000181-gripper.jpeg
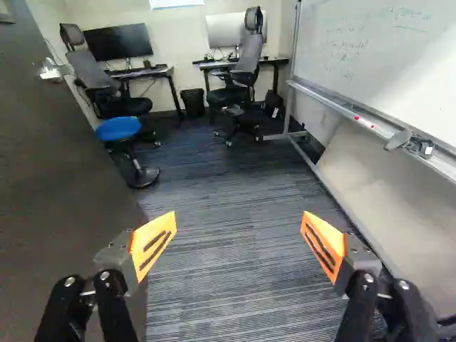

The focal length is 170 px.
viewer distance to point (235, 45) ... 243 centimetres.
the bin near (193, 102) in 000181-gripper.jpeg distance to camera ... 275 centimetres.
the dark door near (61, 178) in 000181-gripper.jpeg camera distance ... 54 centimetres.
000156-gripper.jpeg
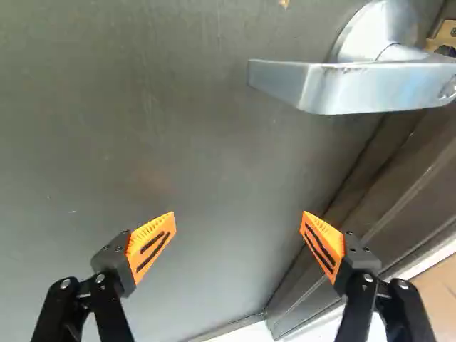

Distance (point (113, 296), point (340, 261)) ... 14 centimetres.
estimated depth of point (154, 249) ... 15 centimetres.
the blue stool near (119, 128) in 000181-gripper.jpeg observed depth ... 125 centimetres.
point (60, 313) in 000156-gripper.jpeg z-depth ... 8 centimetres.
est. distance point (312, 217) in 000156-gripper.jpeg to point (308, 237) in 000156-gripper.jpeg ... 2 centimetres.
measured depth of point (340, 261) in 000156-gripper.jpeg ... 11 centimetres.
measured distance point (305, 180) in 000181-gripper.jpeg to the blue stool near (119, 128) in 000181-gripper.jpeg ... 155 centimetres.
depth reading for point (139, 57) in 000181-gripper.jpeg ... 248 centimetres.
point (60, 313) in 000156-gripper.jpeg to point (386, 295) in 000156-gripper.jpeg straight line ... 18 centimetres.
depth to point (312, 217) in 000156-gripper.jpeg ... 16 centimetres.
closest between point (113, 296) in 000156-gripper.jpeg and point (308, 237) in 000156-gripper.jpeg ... Point (113, 296) in 000156-gripper.jpeg.
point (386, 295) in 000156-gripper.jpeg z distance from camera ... 10 centimetres.
